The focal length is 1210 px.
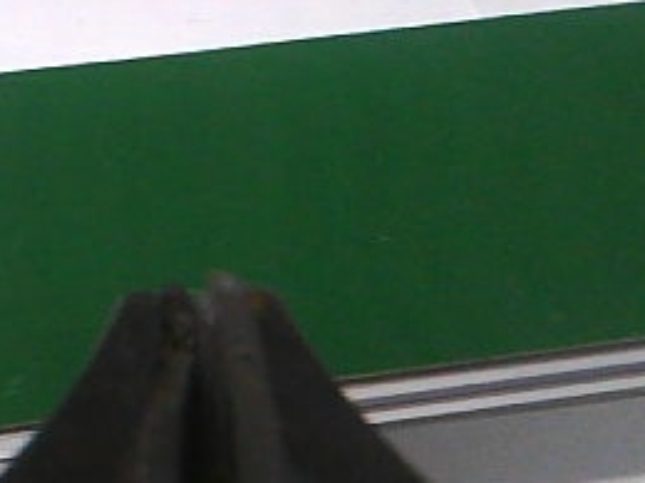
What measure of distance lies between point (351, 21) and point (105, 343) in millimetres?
487

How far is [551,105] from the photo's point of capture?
0.433 metres

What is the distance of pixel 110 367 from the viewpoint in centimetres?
9.3

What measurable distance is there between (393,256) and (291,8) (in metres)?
0.228

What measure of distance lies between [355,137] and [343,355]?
0.303 feet

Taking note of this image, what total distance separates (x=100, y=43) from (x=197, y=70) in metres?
0.129

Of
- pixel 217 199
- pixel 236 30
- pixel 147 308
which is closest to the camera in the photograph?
pixel 147 308

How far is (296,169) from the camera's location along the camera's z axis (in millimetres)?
406

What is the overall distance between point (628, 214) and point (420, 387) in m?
0.096

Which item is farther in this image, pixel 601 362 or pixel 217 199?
pixel 217 199

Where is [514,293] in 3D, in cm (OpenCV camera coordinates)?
(5.7, 1.5, 37.6)

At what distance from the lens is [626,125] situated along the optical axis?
42.8 cm

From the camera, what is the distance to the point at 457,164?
411 mm

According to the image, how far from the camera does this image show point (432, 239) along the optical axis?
38.9cm

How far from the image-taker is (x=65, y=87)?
1.400 feet

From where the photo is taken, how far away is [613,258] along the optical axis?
0.387m

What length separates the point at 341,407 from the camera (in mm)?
87

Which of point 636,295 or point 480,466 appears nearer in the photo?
point 636,295

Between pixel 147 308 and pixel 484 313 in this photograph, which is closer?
pixel 147 308

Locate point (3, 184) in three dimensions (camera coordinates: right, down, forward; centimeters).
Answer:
(-10.5, -1.8, 39.3)

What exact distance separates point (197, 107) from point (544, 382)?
14.8 centimetres

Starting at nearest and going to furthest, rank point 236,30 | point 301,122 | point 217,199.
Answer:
1. point 217,199
2. point 301,122
3. point 236,30

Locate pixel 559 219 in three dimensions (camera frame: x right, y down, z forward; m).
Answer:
(0.074, -0.008, 0.397)
